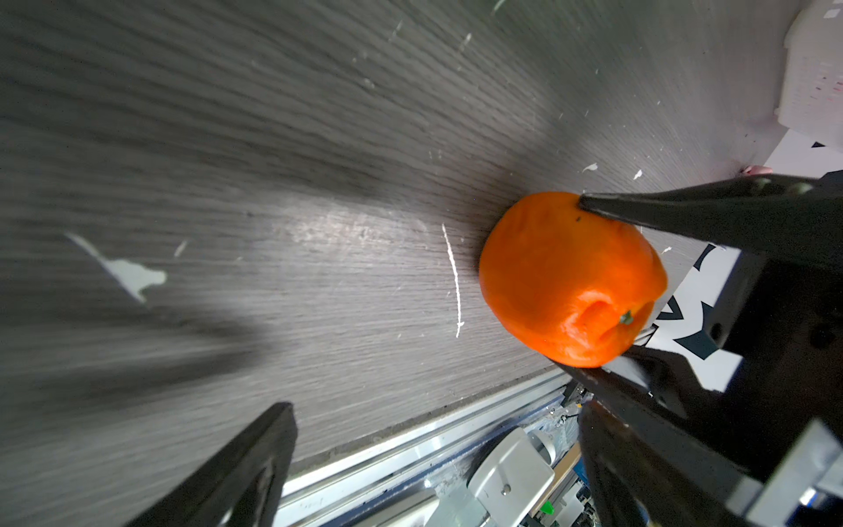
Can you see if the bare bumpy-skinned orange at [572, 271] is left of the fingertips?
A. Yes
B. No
B
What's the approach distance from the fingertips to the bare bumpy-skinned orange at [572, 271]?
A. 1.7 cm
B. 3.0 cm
B
